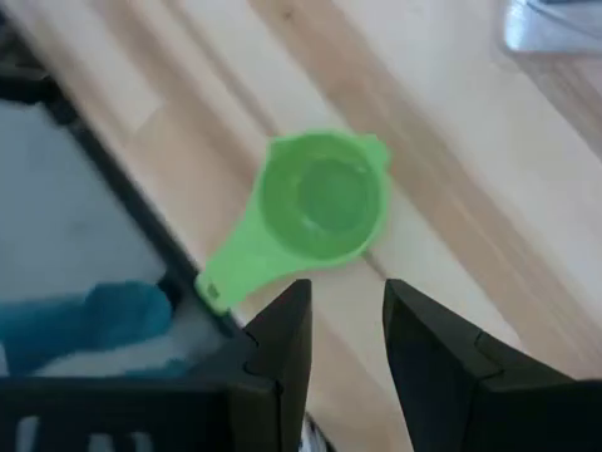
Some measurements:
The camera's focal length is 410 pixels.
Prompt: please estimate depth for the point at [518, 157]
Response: About 22.0 centimeters.

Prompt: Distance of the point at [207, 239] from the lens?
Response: About 28.8 centimeters.

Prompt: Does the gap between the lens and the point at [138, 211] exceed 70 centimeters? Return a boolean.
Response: False

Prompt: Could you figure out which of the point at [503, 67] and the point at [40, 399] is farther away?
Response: The point at [503, 67].

